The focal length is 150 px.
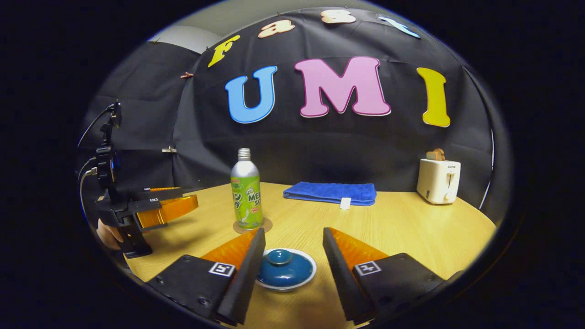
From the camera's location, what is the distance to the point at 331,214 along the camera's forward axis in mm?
391

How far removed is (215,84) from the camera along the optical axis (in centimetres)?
70.3

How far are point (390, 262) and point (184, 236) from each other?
374 mm

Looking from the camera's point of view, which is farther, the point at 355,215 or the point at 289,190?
the point at 289,190

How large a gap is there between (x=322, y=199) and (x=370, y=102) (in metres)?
0.472

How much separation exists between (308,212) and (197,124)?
92.5 cm

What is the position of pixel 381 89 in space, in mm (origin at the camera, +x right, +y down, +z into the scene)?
(349, -353, 424)

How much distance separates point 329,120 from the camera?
0.576m

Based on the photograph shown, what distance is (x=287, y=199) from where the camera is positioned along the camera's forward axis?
54.0cm

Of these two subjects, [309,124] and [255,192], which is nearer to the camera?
[255,192]

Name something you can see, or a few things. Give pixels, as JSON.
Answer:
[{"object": "lidded teacup", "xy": [285, 269]}]

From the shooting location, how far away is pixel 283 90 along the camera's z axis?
23.72 inches

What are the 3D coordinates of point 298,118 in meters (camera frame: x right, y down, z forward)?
(0.024, -0.254, 0.625)

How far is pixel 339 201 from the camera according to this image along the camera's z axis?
0.477 meters

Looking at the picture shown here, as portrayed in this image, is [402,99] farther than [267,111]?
No

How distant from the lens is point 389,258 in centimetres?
6.1

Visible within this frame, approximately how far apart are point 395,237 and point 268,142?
684mm

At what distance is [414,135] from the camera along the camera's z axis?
0.430 meters
